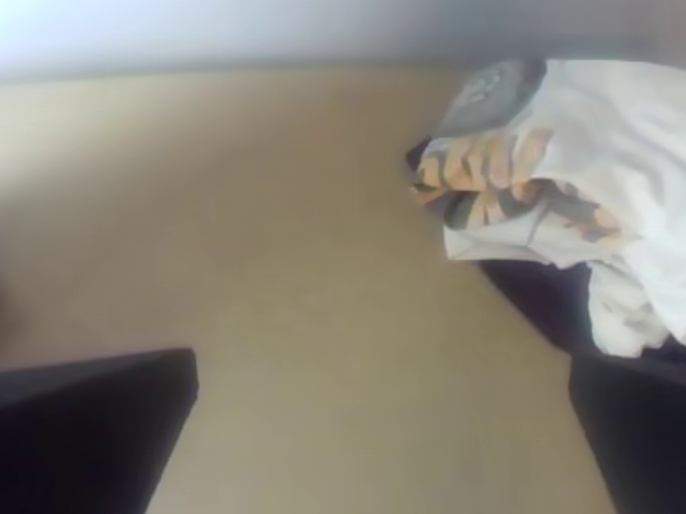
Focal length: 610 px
Prompt: I'd like the distance from the camera to the spot at pixel (649, 27). I need it in meters.
Response: 0.646 metres

Prompt: Say the depth of the spot at pixel (340, 511). I need it in meters.
Response: 0.380 metres

Prompt: How far does the camera sit from the spot at pixel (382, 507) in meters?
Response: 0.379 metres

Prompt: Calculate the distance from the spot at pixel (670, 152) to the spot at pixel (340, 511). I need it in meters.
Response: 0.321 metres

Prompt: Does the spot at pixel (20, 15) appear closer to the camera than the spot at pixel (644, 232) in this picture? Answer yes or no.
Response: no

Prompt: Depth to the spot at pixel (114, 495), please. I need it in meters.
Response: 0.081 metres

Prompt: Let me know the depth of the spot at pixel (670, 152). I need it in meters.
Response: 0.350 metres

